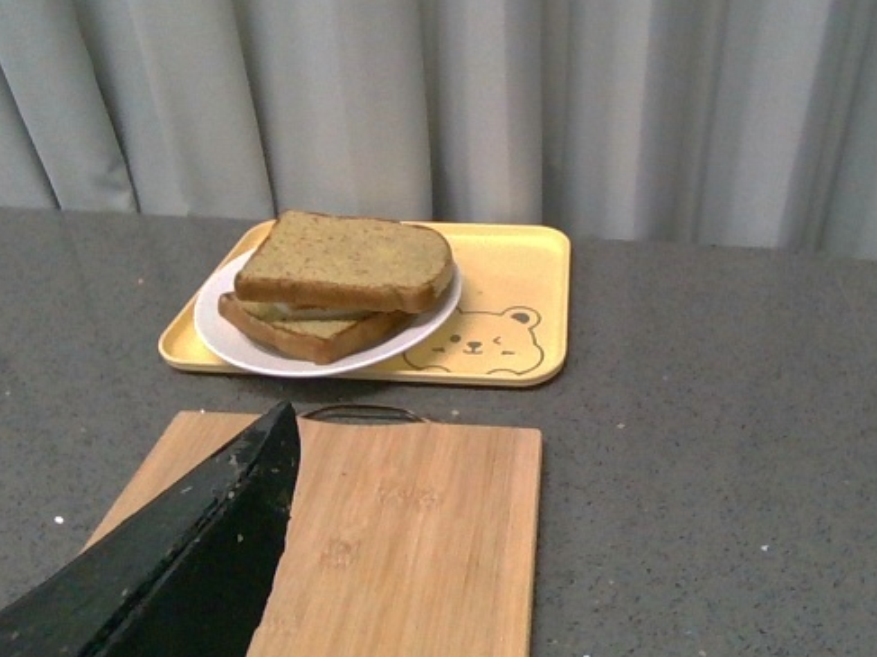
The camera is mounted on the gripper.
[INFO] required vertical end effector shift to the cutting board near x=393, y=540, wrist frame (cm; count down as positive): 24.7
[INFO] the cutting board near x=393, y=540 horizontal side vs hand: left
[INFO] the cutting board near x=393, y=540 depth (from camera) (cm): 37.7
